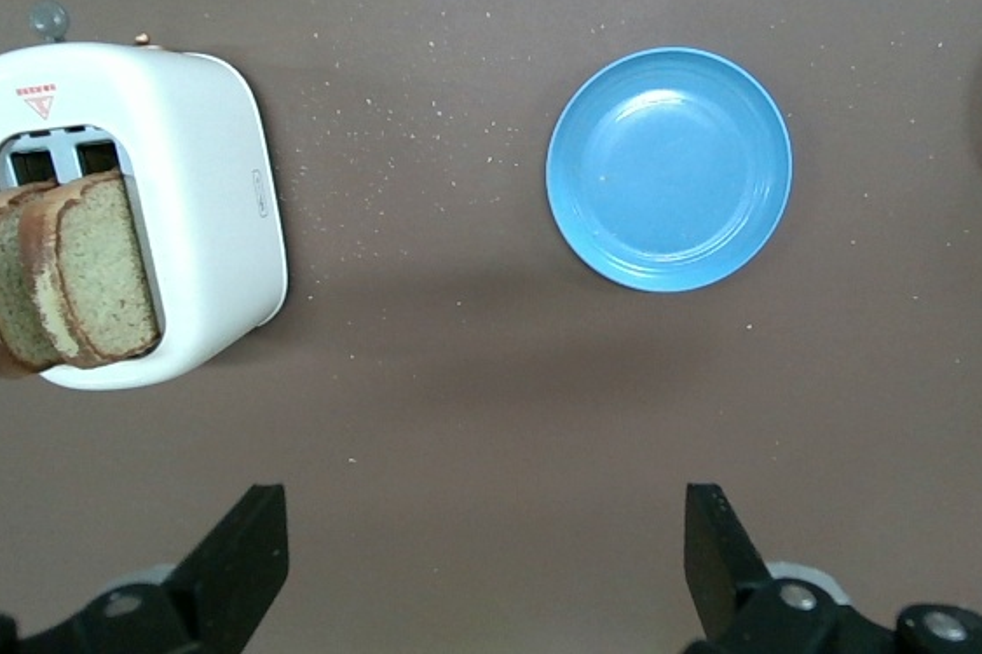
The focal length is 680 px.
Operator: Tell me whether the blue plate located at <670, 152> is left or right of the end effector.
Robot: right
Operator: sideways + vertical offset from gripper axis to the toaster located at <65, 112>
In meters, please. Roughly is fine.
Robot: left by 0.27m; up by 0.12m
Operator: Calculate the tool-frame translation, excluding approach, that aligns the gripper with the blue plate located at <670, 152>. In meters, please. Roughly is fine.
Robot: right by 0.13m; up by 0.10m
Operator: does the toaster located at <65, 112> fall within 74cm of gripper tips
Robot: yes
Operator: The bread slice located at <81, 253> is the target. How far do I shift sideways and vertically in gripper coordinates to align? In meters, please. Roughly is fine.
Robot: left by 0.24m; up by 0.04m
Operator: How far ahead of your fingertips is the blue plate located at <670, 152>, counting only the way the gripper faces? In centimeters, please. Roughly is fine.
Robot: 41cm
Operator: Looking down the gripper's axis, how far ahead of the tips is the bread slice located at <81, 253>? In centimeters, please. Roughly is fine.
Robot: 21cm
